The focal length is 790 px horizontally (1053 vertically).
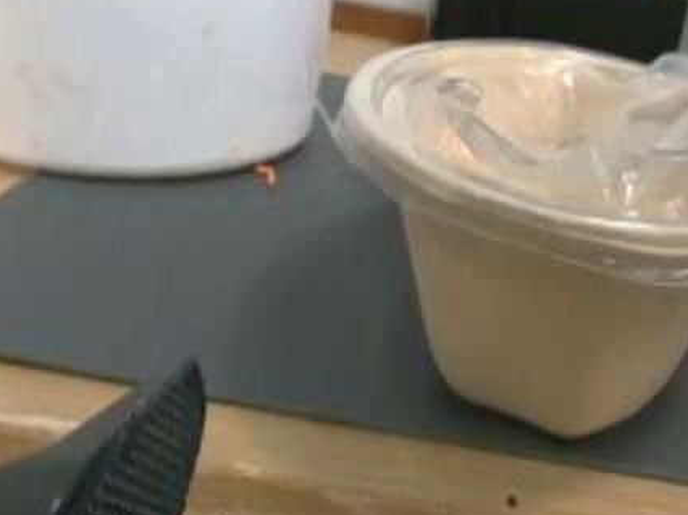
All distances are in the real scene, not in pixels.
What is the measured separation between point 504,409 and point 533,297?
0.042 metres

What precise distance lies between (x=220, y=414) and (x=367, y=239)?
0.124 meters

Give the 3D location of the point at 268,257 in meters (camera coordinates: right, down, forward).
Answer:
(-0.027, 0.000, 0.306)

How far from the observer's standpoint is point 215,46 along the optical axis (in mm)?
345

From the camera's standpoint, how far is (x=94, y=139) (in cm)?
34.5

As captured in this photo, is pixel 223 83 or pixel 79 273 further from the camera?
pixel 223 83

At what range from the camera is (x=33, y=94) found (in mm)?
339

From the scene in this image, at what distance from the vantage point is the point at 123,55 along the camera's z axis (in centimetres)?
33.3

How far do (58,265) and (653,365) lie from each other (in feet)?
0.650

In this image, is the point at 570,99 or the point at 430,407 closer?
the point at 430,407

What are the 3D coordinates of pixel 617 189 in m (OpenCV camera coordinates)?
(0.064, -0.012, 0.177)

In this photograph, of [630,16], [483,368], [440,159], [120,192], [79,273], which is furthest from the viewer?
[630,16]

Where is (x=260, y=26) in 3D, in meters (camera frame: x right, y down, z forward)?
(-0.035, -0.076, 0.355)

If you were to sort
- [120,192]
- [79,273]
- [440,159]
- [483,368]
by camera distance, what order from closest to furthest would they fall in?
[440,159] → [483,368] → [79,273] → [120,192]

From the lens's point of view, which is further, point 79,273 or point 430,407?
point 79,273

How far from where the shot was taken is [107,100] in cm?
33.9

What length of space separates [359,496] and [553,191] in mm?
75

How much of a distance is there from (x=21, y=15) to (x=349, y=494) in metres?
0.212

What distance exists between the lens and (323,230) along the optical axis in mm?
333

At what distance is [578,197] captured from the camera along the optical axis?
0.174 metres

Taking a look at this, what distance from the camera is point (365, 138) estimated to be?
0.191 metres

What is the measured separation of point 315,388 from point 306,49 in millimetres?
188

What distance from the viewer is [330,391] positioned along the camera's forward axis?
232 millimetres
